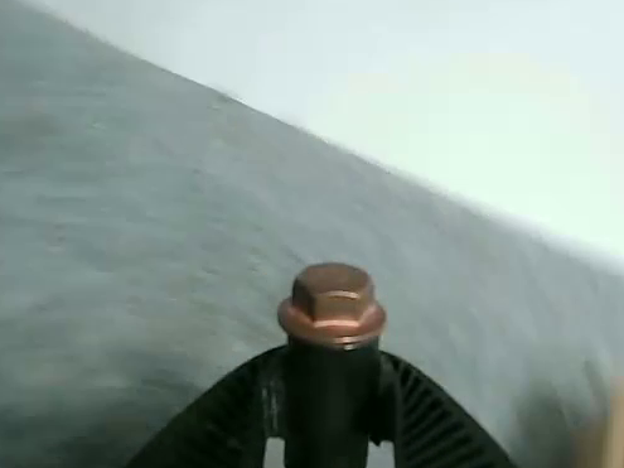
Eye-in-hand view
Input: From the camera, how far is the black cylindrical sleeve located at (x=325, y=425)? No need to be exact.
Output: 4in
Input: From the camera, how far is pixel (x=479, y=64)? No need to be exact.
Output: 16in
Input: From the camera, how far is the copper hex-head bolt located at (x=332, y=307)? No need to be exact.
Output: 4in
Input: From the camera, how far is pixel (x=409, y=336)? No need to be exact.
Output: 11in
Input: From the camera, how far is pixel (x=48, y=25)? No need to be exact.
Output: 20in
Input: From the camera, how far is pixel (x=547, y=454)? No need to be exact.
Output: 10in
